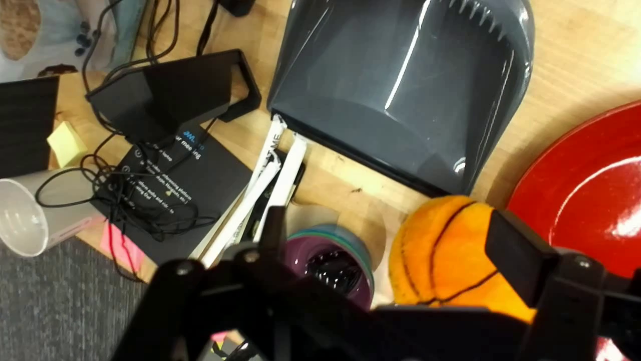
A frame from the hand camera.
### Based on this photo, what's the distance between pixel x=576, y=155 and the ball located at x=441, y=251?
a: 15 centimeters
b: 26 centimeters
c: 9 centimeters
a

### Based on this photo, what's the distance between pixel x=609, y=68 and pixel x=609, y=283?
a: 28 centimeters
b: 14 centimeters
a

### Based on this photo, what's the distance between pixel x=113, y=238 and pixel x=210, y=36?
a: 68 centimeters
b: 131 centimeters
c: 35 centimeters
c

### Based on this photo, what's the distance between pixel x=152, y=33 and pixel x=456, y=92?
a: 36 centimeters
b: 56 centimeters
a

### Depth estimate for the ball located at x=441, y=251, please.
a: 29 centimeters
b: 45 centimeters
a

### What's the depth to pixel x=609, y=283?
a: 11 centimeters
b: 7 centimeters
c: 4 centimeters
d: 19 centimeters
a

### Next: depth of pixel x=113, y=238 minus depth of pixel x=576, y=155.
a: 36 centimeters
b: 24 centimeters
b

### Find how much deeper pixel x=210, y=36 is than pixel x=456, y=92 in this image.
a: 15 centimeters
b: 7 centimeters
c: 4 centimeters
b

